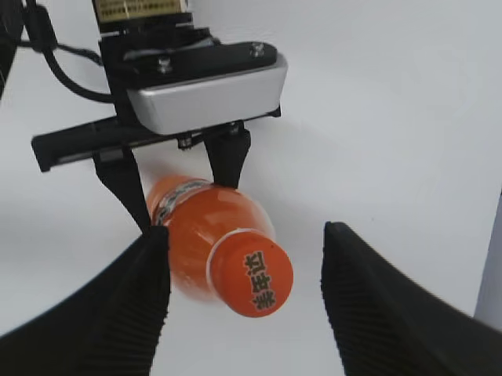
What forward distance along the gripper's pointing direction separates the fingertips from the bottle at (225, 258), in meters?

around 0.021 m

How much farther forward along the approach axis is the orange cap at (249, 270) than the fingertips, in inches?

around 0.7 in

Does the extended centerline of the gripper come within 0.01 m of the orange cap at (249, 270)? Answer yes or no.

no

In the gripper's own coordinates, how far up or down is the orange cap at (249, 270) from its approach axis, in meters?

down by 0.021 m

